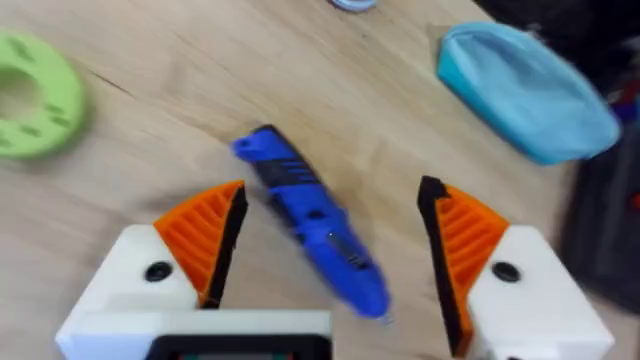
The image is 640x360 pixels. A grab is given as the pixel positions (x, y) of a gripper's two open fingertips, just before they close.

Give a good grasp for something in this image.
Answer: [[285, 248], [344, 201]]

